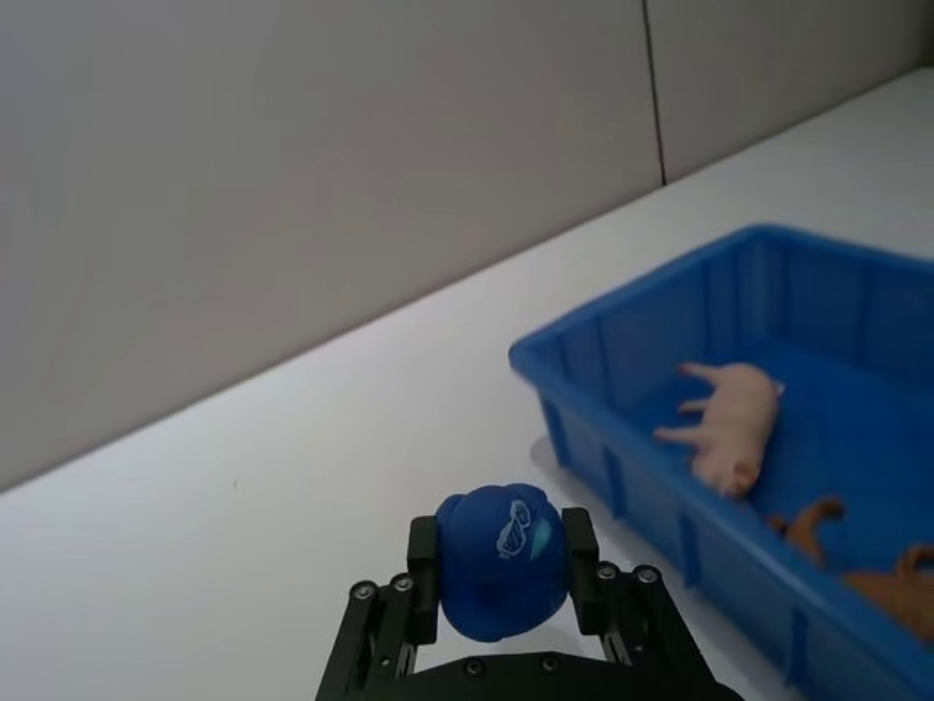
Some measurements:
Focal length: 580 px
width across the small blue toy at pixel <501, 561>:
35 mm
